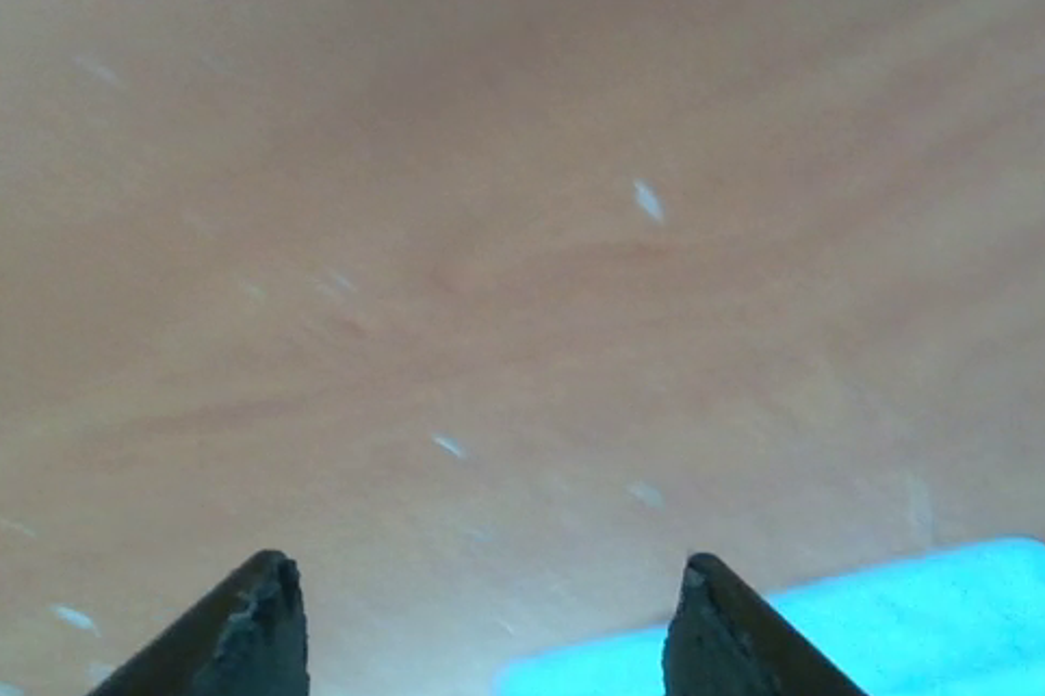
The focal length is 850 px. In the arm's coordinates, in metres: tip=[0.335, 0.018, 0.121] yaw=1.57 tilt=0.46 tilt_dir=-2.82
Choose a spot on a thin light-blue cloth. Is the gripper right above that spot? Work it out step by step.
Thin light-blue cloth: at (968, 640)
Where the gripper would land: (560, 408)
Offset right in the image ~ 0.093 m
Offset up in the image ~ -0.054 m
Image right, in the arm's axes = (cos(yaw), sin(yaw)) = (cos(1.57), sin(1.57)) = (0.001, 1.000)
Image up, in the arm's axes = (-sin(yaw), cos(yaw)) = (-1.000, 0.001)
Move = offset right * image right + offset up * image up = 0.093 * (0.001, 1.000) + (-0.054) * (-1.000, 0.001) = (0.054, 0.093) m
New position = tip + move = (0.335, 0.018) + (0.054, 0.093) = (0.389, 0.111) m
Distance to move = sqrt(0.054**2 + 0.093**2) = 0.108 m
Lined up (within 0.02 m)? 0.108 >= 0.02, so no
